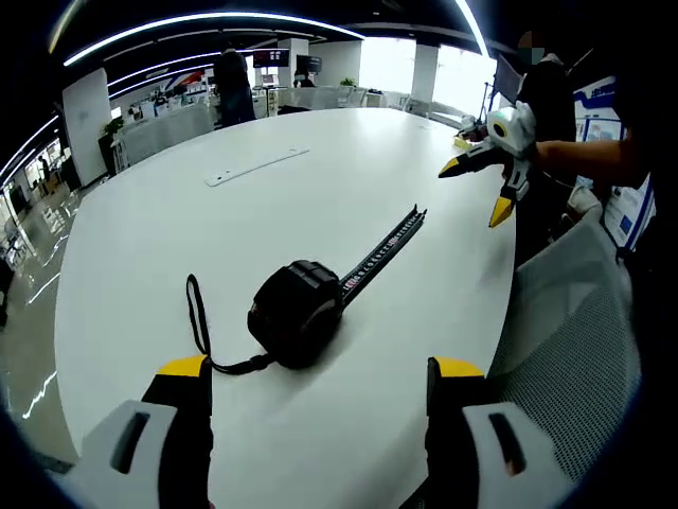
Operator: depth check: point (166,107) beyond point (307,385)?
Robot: Yes.
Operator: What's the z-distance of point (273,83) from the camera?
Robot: The camera is 2593 mm from point (273,83).
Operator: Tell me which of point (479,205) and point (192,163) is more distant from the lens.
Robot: I think point (192,163).
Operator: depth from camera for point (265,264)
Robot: 278 mm.
